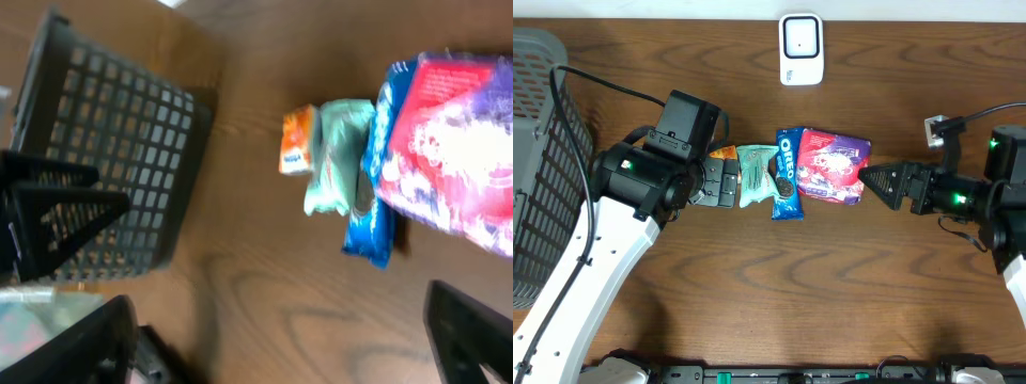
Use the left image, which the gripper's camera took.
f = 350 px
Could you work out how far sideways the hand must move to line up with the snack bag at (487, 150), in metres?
Seen from the wrist camera, the snack bag at (487, 150) is offset from the fingertips by 0.13 metres right.
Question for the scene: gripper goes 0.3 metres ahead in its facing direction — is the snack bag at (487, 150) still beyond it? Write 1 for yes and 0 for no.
0
